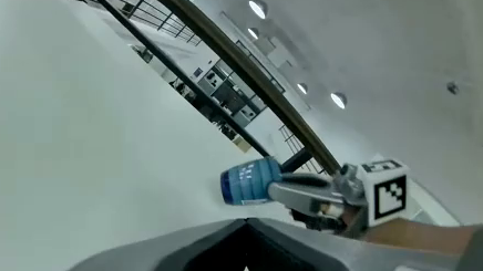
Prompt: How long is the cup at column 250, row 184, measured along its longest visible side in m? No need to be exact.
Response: I'd guess 0.10 meters.

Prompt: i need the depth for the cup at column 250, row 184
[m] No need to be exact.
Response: Roughly 0.26 meters from the viewpoint.

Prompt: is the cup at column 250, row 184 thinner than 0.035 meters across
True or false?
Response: false

